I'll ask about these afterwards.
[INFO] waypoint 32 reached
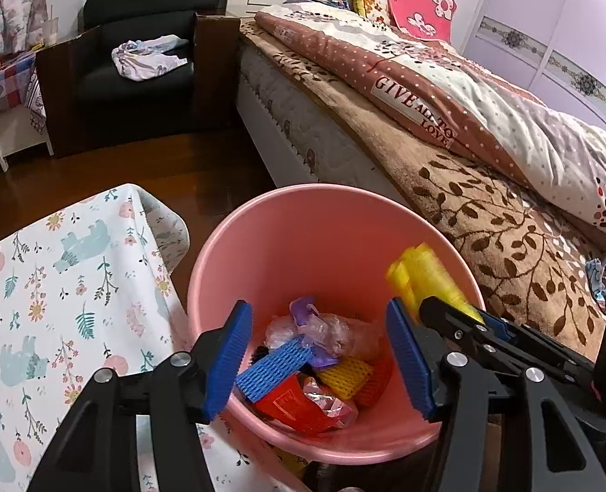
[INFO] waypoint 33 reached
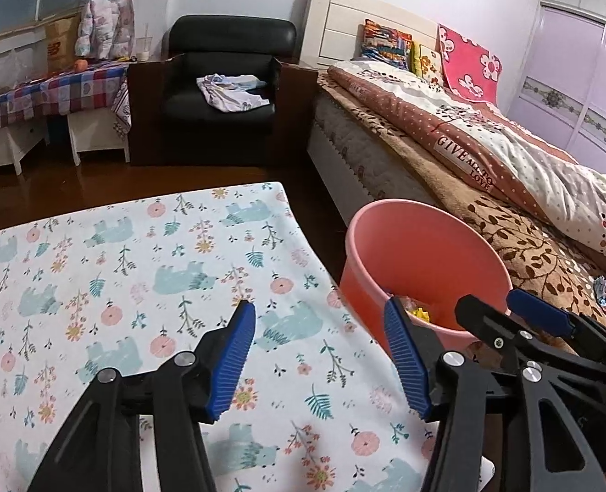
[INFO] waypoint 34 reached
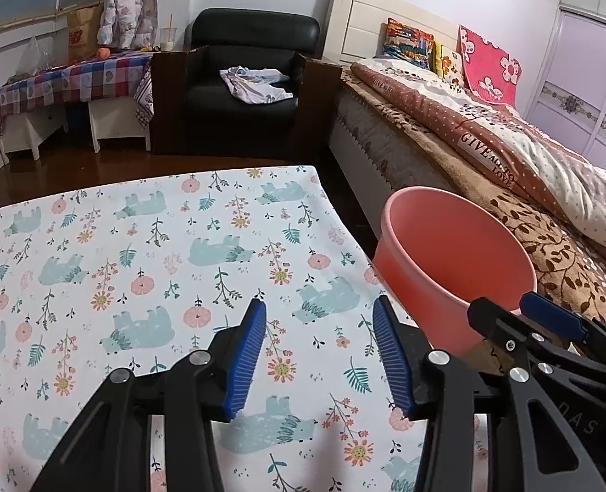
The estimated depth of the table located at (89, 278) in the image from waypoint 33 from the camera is 23 cm.
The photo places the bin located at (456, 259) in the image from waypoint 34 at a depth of 40 cm.
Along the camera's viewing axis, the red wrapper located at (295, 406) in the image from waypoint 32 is 25 cm out.
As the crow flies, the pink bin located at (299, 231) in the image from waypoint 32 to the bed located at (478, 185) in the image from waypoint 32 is 28 cm.
